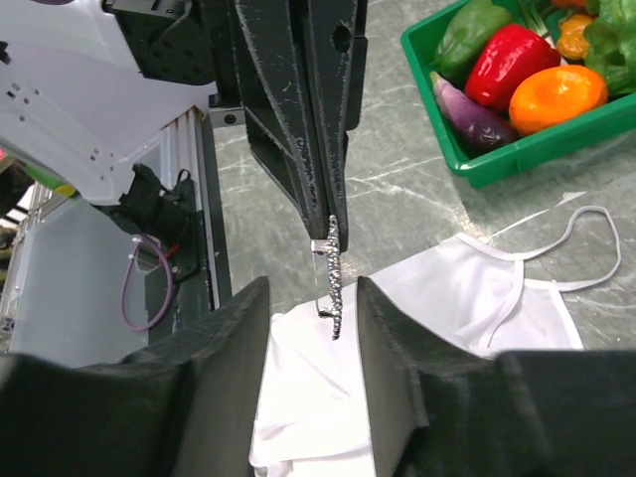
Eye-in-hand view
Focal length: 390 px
(1) Would cropping away the right half of the photo leave the purple eggplant in it? Return JSON.
Solution: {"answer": "no"}
(2) Suppose the picture is rotated 270 degrees counterclockwise. Is the purple eggplant then in the top or bottom half? Return JSON.
Solution: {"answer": "bottom"}
